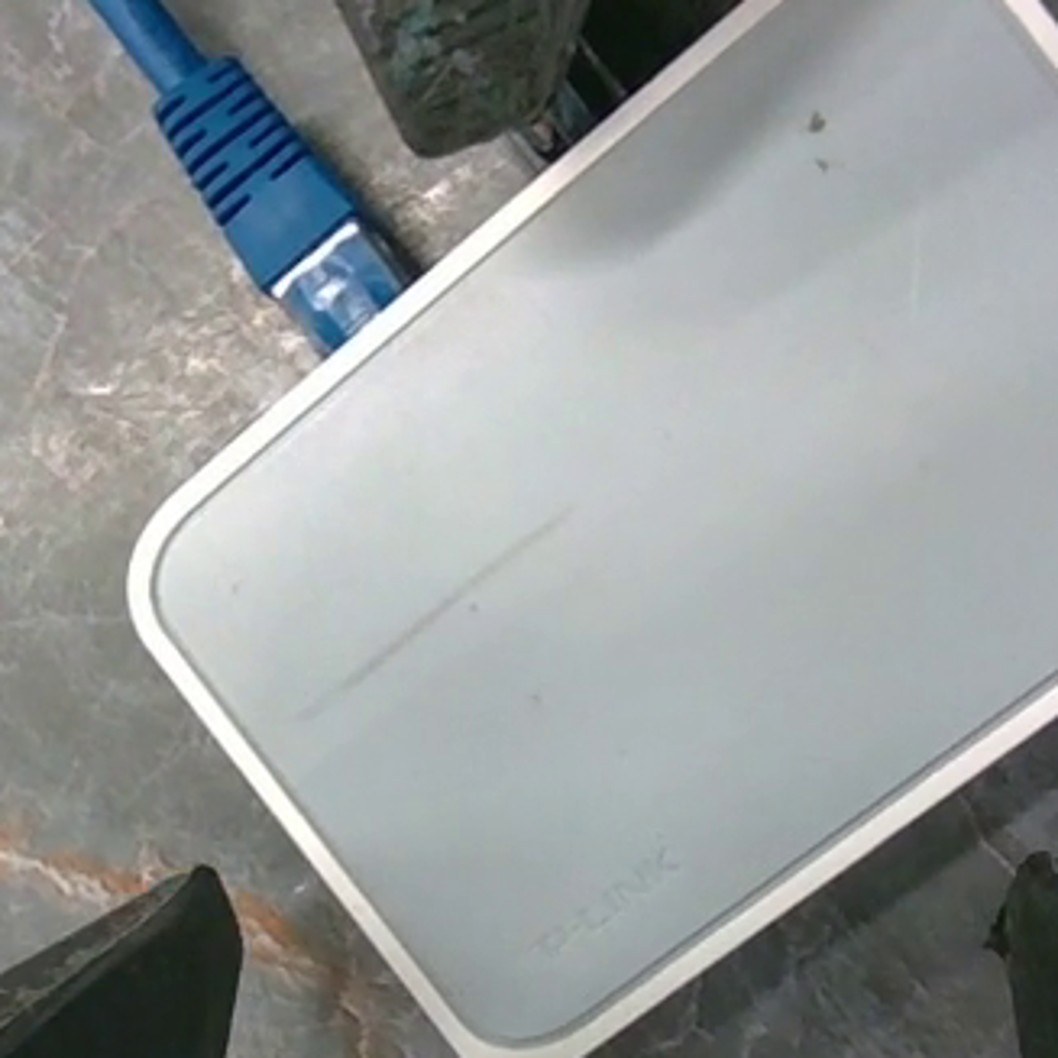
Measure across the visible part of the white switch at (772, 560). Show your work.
Real size ~ 6.9 cm
Edges: (501, 207), (950, 792)
Size in pixels = sqrt((950 - 501)**2 + (792 - 207)**2) = 737 px
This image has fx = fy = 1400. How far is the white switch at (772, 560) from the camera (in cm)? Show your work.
Depth = focal length * real size / size in pixels = 1400 * 6.9 / 737 = 13.1 cm
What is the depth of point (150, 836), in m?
0.167
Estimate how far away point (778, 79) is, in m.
0.127
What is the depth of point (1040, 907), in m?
0.139
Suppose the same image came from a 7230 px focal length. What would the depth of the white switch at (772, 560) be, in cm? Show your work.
Depth = focal length * real size / size in pixels = 7230 * 6.9 / 737 = 67.7 cm
